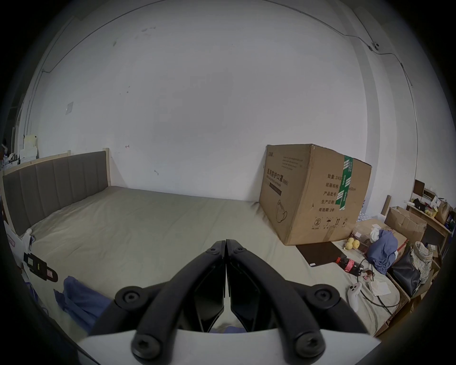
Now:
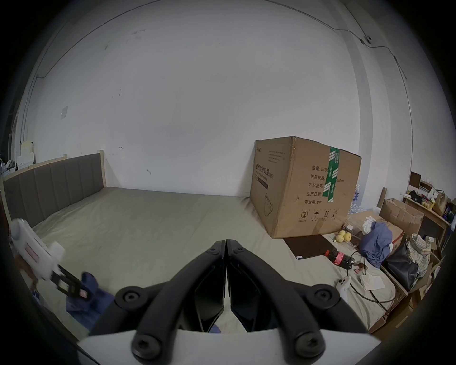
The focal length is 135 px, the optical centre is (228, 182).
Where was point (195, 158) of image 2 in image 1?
[205, 160]
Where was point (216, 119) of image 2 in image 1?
[228, 121]
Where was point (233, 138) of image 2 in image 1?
[245, 141]
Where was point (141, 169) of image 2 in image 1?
[148, 169]
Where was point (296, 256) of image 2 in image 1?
[309, 263]
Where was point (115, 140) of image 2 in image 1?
[122, 138]
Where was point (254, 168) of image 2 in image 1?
[265, 172]
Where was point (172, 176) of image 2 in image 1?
[181, 178]
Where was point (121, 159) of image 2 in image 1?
[128, 158]
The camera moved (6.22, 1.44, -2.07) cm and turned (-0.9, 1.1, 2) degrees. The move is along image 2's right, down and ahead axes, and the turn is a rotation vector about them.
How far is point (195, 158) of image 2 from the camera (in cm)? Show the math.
Same point in image 1: (205, 160)
Lens distortion: small
Without the rotation = (205, 160) rotated by (0.9, -1.1, -2) degrees = (201, 159)
Disparity in x = 201 - 195 = 6 px, too small to triangulate
Depth ≈ 110.2 cm
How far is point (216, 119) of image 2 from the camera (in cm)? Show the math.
Same point in image 1: (228, 121)
Lens distortion: too large to triangulate
Depth ≈ 102.8 cm
